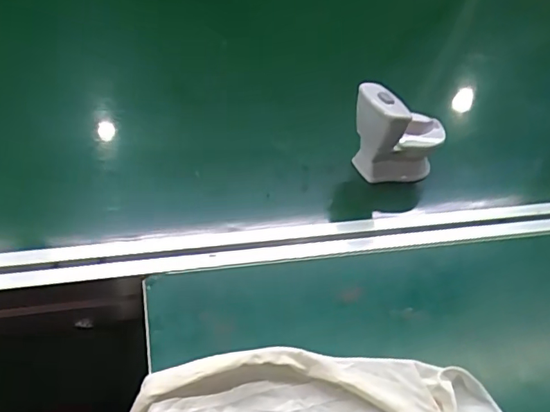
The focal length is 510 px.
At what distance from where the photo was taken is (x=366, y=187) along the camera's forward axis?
1.844 feet

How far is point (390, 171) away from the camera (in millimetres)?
552

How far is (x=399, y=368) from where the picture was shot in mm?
385

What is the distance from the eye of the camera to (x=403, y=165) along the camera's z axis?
54.9cm

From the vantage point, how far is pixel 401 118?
0.495 m

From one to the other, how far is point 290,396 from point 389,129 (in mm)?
273

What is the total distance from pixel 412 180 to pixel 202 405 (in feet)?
1.104

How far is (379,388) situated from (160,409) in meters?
0.154

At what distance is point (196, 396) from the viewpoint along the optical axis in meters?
0.355

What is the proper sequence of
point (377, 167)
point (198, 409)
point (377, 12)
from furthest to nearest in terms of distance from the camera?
point (377, 12) > point (377, 167) > point (198, 409)

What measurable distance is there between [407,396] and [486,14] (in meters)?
1.185

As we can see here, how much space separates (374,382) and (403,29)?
964 mm

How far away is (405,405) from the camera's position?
0.364 m

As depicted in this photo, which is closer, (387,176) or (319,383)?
(319,383)

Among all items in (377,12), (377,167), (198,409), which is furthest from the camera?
(377,12)

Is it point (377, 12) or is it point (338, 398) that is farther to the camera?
point (377, 12)

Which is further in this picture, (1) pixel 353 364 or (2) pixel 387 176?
(2) pixel 387 176

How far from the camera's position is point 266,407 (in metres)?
0.355

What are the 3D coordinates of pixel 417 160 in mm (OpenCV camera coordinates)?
(153, -49, 554)

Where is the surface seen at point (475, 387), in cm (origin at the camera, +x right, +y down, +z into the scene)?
(14.8, 13.4, 38.1)

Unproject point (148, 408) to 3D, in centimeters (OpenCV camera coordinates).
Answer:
(-8.6, 13.9, 35.2)

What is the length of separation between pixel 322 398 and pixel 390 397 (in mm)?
49

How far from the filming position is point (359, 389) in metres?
0.365
